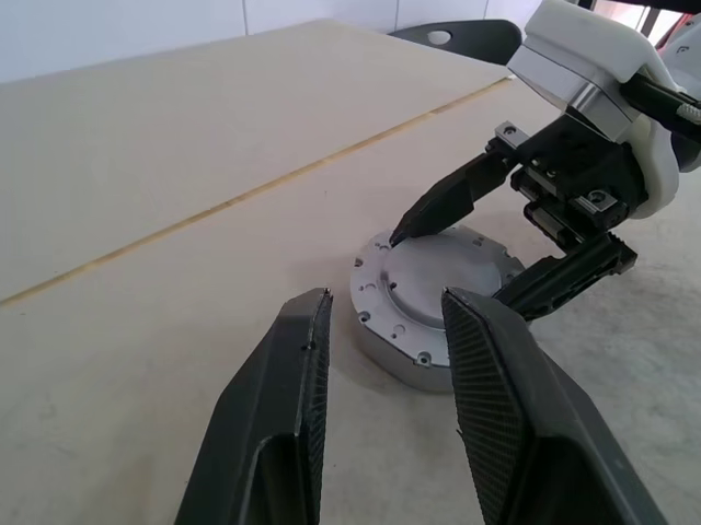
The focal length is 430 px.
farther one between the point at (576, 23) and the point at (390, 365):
point at (390, 365)
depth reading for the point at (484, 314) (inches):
3.1
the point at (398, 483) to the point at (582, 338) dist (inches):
5.3
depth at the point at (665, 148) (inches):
6.5
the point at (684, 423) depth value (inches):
7.9
